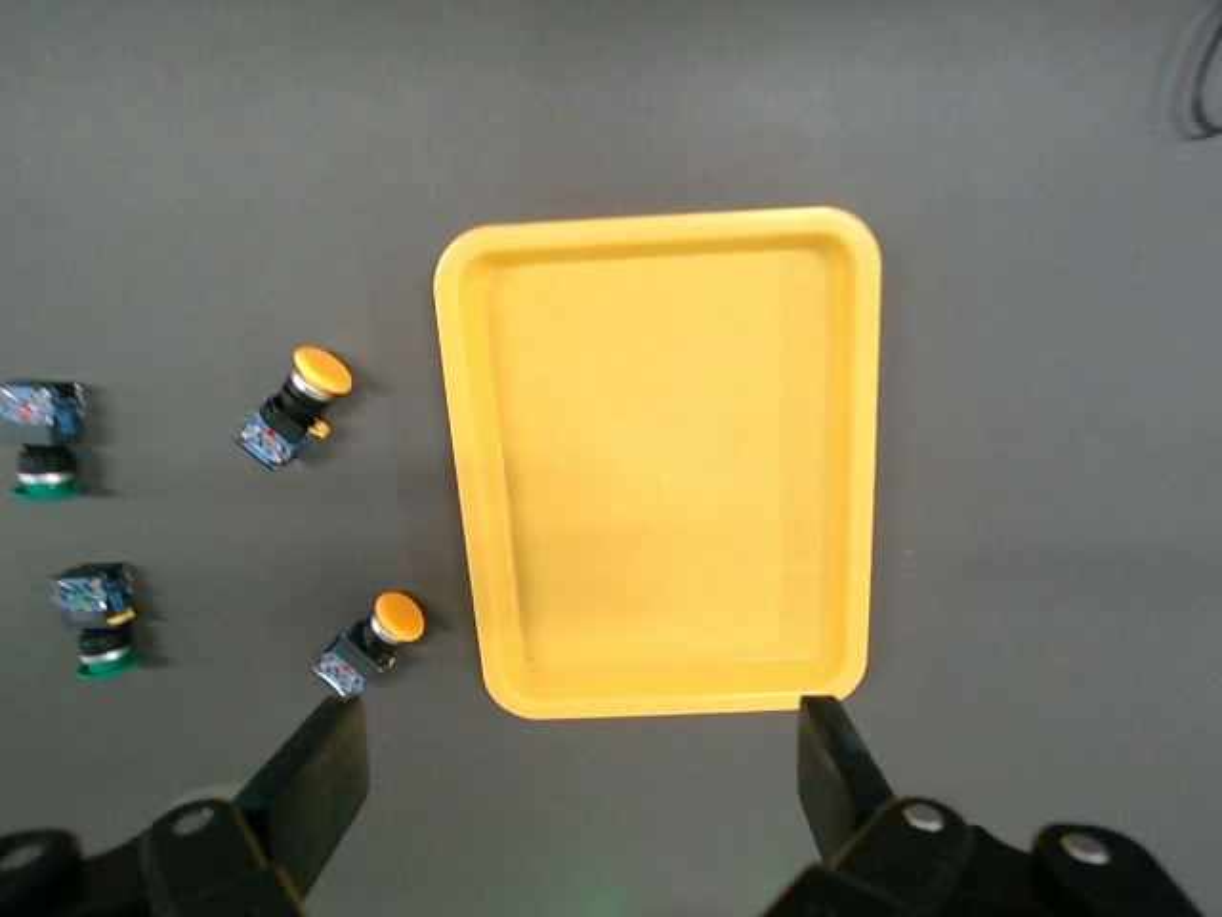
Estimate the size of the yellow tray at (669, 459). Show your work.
True size ~ 33.3 cm
Edge pixels: (654, 217), (678, 713)
Apparent size = sqrt((678 - 654)**2 + (713 - 217)**2) = 497 px
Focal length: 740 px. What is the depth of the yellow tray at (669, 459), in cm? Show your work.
Depth = focal length * true size / apparent size = 740 * 33.3 / 497 = 49.6 cm
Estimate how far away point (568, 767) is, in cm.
57.0
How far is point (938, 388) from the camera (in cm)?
48.1
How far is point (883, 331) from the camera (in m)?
0.47
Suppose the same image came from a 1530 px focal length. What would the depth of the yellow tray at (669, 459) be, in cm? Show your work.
Depth = focal length * true size / apparent size = 1530 * 33.3 / 497 = 102.5 cm
